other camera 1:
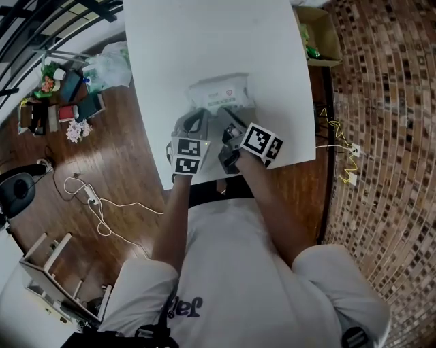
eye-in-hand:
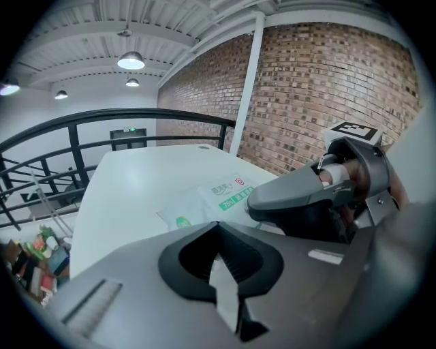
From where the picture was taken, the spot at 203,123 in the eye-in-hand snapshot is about 1779 mm away.
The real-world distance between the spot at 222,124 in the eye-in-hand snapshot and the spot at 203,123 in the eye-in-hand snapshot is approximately 786 mm.
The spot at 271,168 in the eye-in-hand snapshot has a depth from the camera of 1044 mm.
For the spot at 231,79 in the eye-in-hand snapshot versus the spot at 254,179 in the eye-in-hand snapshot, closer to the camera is the spot at 254,179 in the eye-in-hand snapshot.
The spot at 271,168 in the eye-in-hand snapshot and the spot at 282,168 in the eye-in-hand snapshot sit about 118 mm from each other.
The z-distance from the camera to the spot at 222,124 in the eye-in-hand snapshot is 1144 mm.
